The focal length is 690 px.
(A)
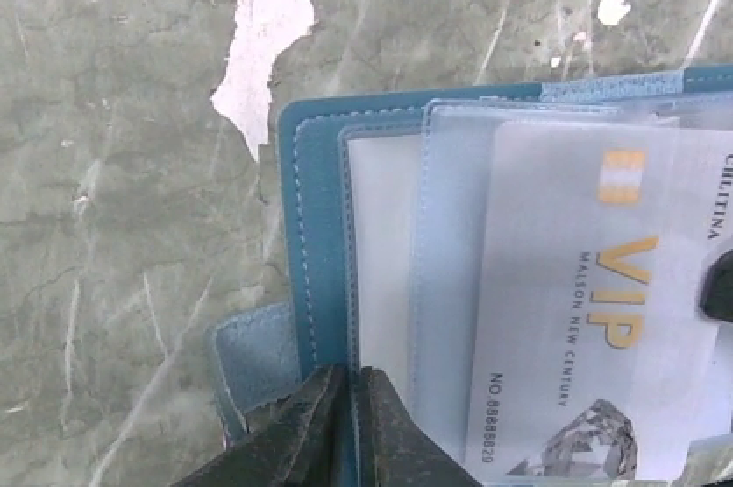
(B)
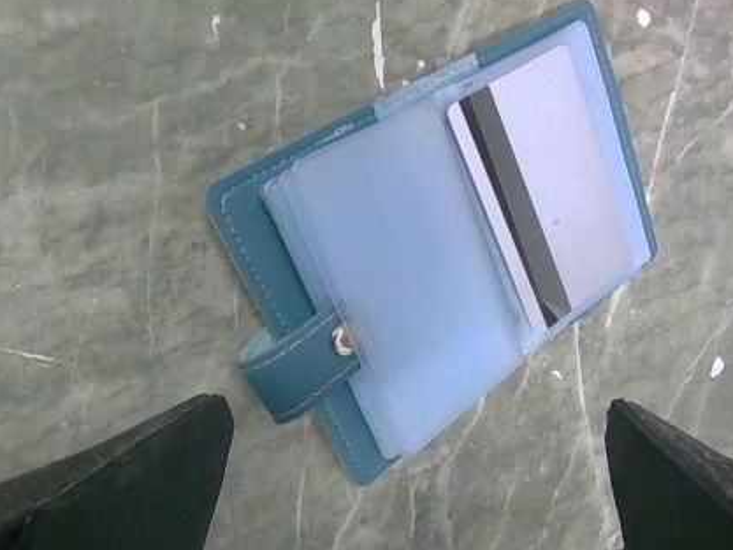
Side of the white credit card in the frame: right.
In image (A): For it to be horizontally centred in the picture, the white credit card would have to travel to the left.
